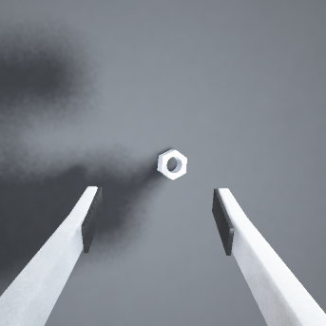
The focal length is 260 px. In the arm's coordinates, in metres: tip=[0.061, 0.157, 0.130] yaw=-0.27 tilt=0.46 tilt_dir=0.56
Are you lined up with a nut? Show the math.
Nut: at (179, 168)
Spot straight below the gripper: (130, 180)
Error right in the image ~ 0.037 m
Error up in the image ~ 0.009 m
Image right, in the arm's axes = (cos(yaw), sin(yaw)) = (cos(-0.27), sin(-0.27)) = (0.964, -0.267)
Image up, in the arm's axes = (-sin(yaw), cos(yaw)) = (0.267, 0.964)
Move = error right * image right + error up * image up = 0.037 * (0.964, -0.267) + 0.009 * (0.267, 0.964) = (0.038, -0.001) m
Goal = tip + move = (0.061, 0.157) + (0.038, -0.001) = (0.099, 0.156) m
Length of the move = sqrt(0.038**2 + (-0.001)**2) = 0.038 m
Lined up (within 0.02 m)? 0.038 >= 0.02, so no
